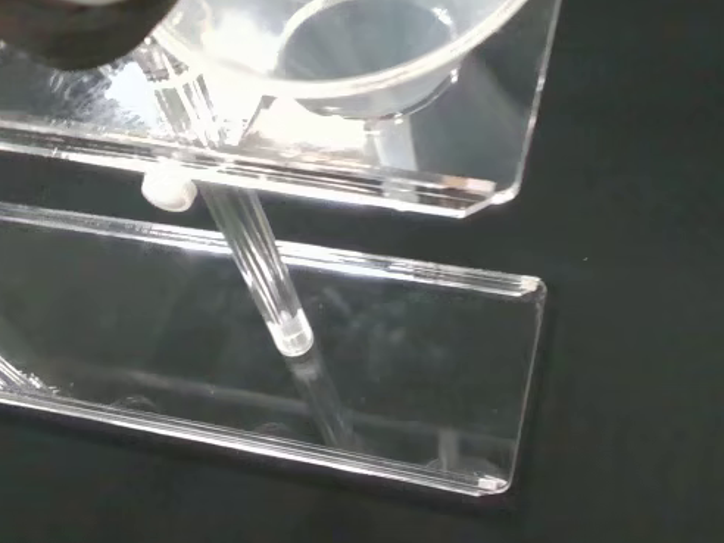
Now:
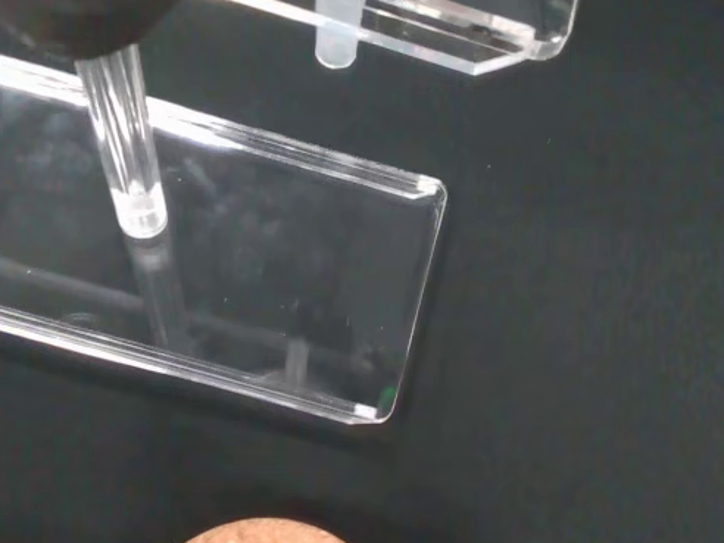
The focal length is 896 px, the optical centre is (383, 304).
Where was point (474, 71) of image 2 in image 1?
[460, 215]
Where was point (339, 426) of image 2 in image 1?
[468, 498]
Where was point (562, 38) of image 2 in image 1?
[517, 184]
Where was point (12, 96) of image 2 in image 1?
[194, 257]
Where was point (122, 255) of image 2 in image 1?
[285, 371]
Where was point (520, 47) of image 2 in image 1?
[484, 197]
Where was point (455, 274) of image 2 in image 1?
[560, 356]
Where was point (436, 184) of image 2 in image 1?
[536, 282]
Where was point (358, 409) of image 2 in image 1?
[481, 482]
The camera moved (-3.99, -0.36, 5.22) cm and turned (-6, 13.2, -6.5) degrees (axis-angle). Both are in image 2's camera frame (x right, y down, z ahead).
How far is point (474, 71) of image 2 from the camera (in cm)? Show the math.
Same point in image 1: (460, 215)
Lens distortion: small
With the camera's turn undone = (460, 215) rotated by (6, -13.2, 6.5) degrees = (268, 116)
Shift in x = 268 - 474 = -206 px
Pixels from centre = 268 - 383 = -115 px
Depth = (focal length · move right - pixels from centre · move ahead) / shift = (896 · (-3.99) - (-115) · 5.22) / (-206) = (-3575.04 - (-600.3)) / (-206) = -2974.74 / (-206) = 14.4 cm
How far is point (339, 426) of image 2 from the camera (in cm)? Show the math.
Same point in image 1: (468, 498)
Lens distortion: small
With the camera's turn undone = (468, 498) rotated by (6, -13.2, 6.5) degrees = (244, 399)
Shift in x = 244 - 339 = -95 px
Pixels from centre = 244 - 383 = -139 px
Depth = (focal length · move right - pixels from centre · move ahead) / shift = (896 · (-3.99) - (-139) · 5.22) / (-95) = (-3575.04 - (-725.58)) / (-95) = -2849.46 / (-95) = 30.0 cm
